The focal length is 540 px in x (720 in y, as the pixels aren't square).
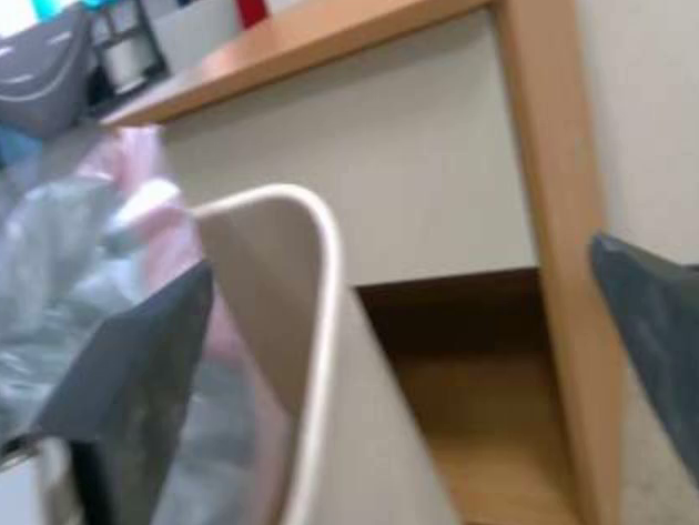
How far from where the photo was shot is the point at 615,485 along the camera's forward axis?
55.6 cm

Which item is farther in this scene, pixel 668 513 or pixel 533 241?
pixel 668 513

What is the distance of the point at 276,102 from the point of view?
44.8 cm

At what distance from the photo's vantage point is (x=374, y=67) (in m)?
0.401

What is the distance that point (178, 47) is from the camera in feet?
3.700

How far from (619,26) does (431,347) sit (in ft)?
1.258

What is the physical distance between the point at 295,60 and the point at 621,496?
474 mm

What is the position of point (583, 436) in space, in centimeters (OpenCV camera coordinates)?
(20.0, 11.1, 46.2)

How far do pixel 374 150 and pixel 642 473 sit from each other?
404 millimetres

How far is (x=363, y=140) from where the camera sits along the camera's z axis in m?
0.434

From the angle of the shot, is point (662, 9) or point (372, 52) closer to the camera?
point (372, 52)

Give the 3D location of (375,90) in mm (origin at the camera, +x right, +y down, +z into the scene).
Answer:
(20, -100, 410)

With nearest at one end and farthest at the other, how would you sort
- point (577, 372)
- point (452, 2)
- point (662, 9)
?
point (452, 2)
point (577, 372)
point (662, 9)

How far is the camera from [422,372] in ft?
2.294

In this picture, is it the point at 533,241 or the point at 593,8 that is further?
the point at 593,8

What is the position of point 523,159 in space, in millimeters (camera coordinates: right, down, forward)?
(126, -56, 385)

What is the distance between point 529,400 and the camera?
60.6 cm

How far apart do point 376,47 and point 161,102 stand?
20.8 centimetres

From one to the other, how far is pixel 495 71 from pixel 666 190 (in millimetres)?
459

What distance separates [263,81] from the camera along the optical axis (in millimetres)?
428

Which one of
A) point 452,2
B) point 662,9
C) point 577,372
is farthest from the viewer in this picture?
point 662,9

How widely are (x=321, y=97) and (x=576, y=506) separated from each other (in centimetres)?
36.6

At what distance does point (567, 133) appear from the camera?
0.502m
